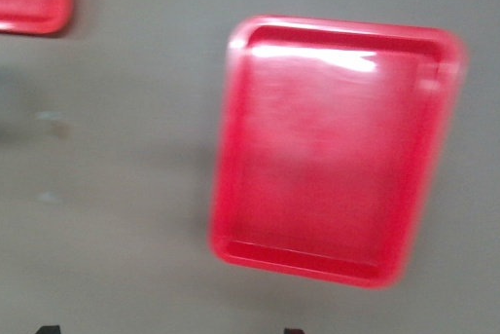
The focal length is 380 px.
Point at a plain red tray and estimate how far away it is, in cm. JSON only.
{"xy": [338, 107], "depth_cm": 48.7}
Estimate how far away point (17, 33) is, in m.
0.547
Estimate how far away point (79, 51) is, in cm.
53.6
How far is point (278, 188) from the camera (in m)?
0.531
